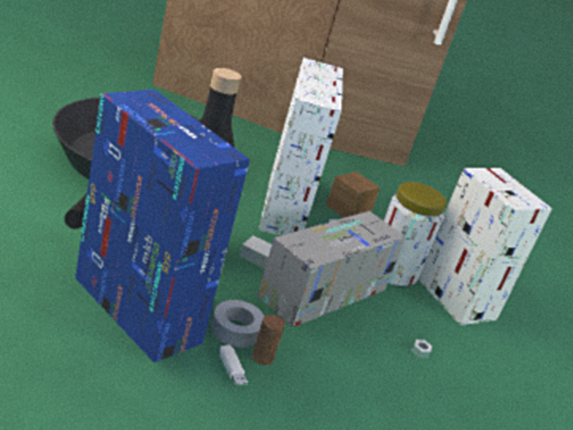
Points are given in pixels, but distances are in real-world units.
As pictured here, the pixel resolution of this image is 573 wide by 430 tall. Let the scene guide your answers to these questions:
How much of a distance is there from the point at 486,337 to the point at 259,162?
1.484ft

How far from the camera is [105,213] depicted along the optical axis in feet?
2.41

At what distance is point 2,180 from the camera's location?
3.064 ft

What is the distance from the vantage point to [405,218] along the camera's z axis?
90.3 centimetres

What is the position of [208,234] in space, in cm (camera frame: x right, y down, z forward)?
(-7.1, 1.7, 67.5)

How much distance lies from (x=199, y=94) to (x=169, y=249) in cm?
68.0

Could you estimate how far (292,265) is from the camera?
806 mm

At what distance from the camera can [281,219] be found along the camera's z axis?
976mm

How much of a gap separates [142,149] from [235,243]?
300 millimetres

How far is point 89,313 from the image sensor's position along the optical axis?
76.2 centimetres

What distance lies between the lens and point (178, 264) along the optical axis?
2.191ft

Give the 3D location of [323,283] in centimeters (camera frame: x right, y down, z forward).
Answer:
(4.1, 7.6, 81.8)

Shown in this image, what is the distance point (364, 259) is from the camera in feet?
2.81

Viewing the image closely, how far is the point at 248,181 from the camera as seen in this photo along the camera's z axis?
109.8 cm

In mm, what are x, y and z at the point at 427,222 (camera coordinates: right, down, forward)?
(174, 10, 901)
